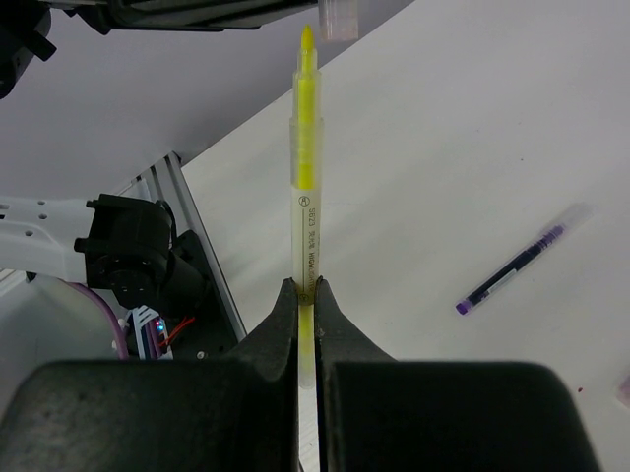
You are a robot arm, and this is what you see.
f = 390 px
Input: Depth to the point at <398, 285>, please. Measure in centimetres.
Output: 36 cm
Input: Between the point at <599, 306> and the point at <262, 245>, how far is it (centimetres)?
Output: 33 cm
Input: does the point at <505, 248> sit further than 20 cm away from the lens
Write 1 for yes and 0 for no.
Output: 1
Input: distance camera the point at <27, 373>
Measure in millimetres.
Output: 500 mm
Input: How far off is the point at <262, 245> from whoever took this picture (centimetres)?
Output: 46 cm
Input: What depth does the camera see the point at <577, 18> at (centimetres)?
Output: 45 cm
